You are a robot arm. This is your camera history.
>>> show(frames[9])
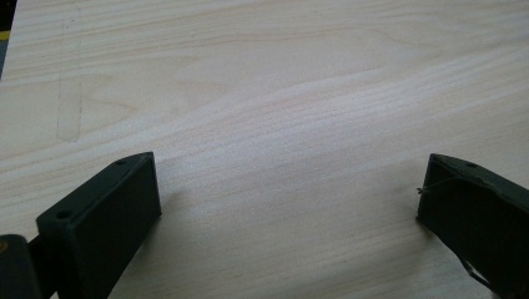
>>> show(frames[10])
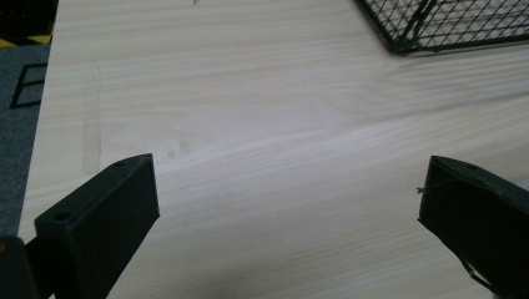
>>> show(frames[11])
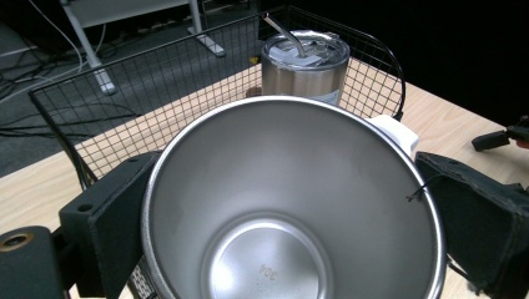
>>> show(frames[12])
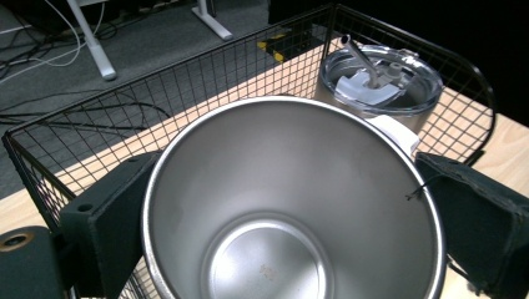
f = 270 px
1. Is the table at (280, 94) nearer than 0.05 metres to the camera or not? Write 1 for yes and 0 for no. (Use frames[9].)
0
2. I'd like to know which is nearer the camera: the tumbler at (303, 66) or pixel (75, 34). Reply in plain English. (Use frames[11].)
Going with the tumbler at (303, 66).
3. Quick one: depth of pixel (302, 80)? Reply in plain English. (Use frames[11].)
0.247 metres, roughly.
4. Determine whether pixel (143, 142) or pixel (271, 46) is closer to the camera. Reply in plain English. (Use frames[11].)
Pixel (271, 46) sits closer.
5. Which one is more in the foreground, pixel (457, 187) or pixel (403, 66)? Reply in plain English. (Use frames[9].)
Pixel (457, 187), I think.
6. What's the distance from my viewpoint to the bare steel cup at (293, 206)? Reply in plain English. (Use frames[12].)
Looks like 0.110 metres.
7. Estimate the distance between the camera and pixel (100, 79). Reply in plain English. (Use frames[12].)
It's about 1.443 metres away.
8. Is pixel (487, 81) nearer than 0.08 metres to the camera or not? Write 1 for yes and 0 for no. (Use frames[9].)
0
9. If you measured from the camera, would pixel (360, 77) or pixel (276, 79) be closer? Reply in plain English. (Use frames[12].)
Pretty sure it's pixel (360, 77).
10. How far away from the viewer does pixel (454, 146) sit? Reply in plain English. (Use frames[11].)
Around 0.416 metres.
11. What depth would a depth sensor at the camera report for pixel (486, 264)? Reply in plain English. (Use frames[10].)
Close to 0.063 metres.
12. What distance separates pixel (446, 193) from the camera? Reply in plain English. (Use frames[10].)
That's 0.071 metres.
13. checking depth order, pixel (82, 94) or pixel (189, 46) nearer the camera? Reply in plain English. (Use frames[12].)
Closer: pixel (82, 94)
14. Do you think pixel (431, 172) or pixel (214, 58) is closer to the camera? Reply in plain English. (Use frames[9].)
Pixel (431, 172) is closer to the camera.
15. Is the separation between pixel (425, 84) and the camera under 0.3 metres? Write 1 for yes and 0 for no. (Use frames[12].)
1
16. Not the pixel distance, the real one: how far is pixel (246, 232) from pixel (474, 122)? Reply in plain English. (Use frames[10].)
I'd say 0.171 metres.
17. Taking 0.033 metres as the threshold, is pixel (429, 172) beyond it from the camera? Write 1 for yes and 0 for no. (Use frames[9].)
1
